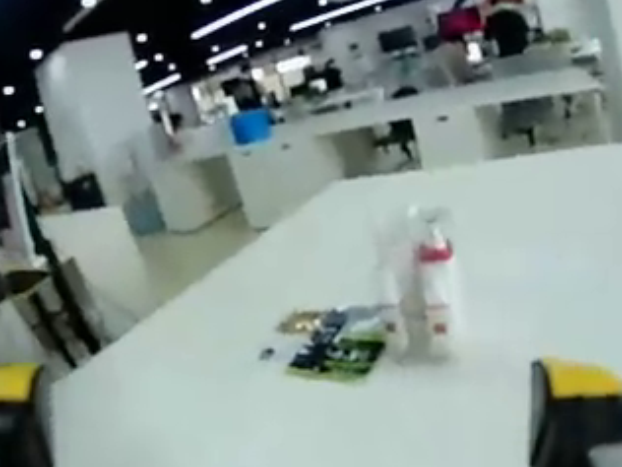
the depth at the point at (x=319, y=146)?

I'd estimate 288.8 centimeters.

Depth check: is the point at (x=573, y=404) in front of the point at (x=241, y=379) from the camera's point of view? Return a boolean.

true

What's the depth to the point at (x=404, y=434)?

Maybe 36.0 centimeters.

What's the distance to the point at (x=268, y=268) from the camera position?

About 84.2 centimeters from the camera.

Give me the range from the camera to the point at (x=315, y=172).

292.7 centimeters.

Say how far the point at (x=241, y=379) is from the point at (x=573, y=404).

approx 48.9 centimeters

How far off is the point at (x=91, y=148) from whoever took this picture?

About 398.9 centimeters from the camera.

what is distance between the point at (x=319, y=146) and the point at (x=315, y=172)

It's about 18.5 centimeters.

